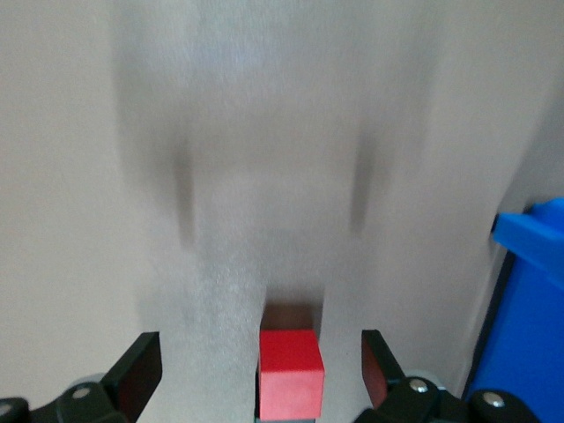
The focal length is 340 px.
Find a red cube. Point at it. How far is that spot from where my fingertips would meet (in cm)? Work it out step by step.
Where the fingertips would meet: at (261, 337), depth ≈ 16.4 cm
Red cube: at (291, 365), depth ≈ 18.4 cm
Forward = object depth − fingertip depth = 18.4 − 16.4 = 2.0 cm
Right of the fingertips ≈ 1.5 cm
Down from the fingertips ≈ 2.3 cm
Total distance = √(forward² + right² + down²) = √(2.0² + 1.5² + 2.3²) = 3.4 cm
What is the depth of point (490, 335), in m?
0.221
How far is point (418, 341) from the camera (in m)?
0.224
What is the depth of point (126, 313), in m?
0.203
